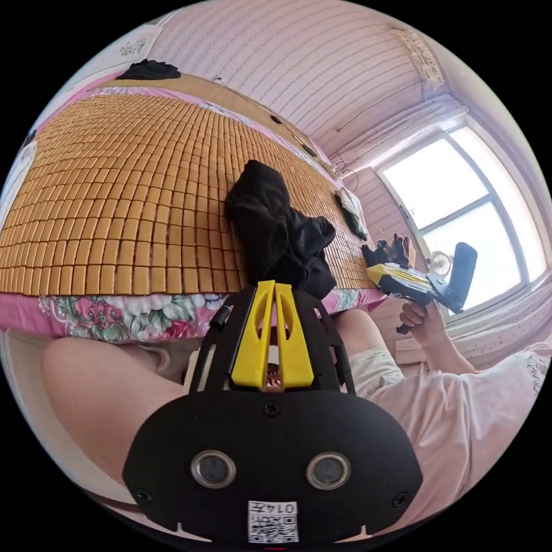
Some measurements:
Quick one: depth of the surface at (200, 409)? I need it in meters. 0.043 m.
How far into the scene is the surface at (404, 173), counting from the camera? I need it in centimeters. 143.6 cm.
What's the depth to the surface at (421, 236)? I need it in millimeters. 1413 mm.
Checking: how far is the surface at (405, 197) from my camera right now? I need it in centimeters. 149.8 cm.
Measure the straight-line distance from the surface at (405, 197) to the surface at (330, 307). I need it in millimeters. 2100 mm.
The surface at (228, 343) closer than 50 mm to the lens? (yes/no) No.
